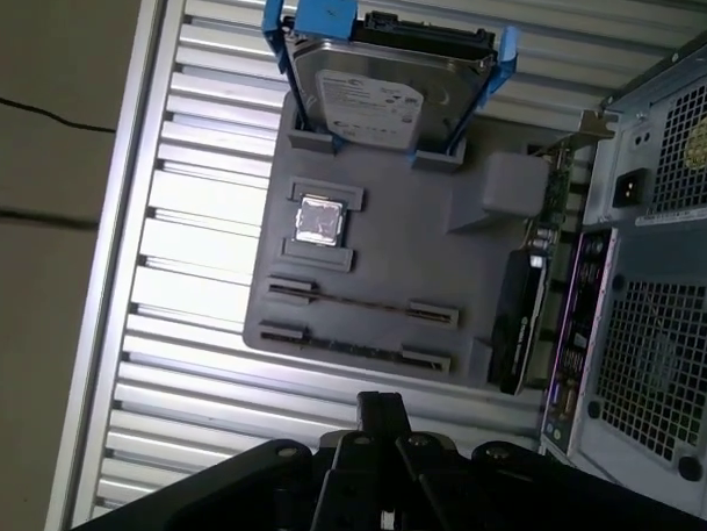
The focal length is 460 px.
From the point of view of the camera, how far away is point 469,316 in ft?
1.168

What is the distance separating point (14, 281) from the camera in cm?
116.9

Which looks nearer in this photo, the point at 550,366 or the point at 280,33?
the point at 280,33

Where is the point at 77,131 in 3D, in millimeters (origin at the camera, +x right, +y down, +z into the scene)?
(-712, -343, 1161)

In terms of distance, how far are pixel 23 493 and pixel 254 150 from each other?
1.364m

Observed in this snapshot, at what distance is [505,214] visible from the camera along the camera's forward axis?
228mm

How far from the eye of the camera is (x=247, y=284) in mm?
364

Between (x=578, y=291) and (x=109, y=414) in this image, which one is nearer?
(x=578, y=291)

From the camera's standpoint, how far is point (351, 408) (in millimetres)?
364

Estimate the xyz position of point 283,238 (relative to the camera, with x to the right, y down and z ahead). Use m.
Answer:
(-0.053, -0.020, 0.349)

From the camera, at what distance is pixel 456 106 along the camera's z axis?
0.255m

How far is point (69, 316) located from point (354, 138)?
113.6 cm

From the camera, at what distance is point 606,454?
10.59 inches

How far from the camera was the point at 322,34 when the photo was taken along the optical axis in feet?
0.674

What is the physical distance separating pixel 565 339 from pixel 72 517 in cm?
42.1

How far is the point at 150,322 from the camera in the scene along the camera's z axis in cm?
36.6

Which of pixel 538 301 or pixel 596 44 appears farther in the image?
pixel 596 44

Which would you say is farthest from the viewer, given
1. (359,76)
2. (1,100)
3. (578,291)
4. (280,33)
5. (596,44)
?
(1,100)

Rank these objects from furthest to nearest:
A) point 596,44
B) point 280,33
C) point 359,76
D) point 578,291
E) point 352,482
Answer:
1. point 596,44
2. point 578,291
3. point 359,76
4. point 280,33
5. point 352,482

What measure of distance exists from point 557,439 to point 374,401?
232 mm

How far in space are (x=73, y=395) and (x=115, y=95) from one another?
1.061m

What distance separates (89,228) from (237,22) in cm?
99.4

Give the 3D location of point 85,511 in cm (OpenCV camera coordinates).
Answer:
(-21.8, 20.0, 36.6)
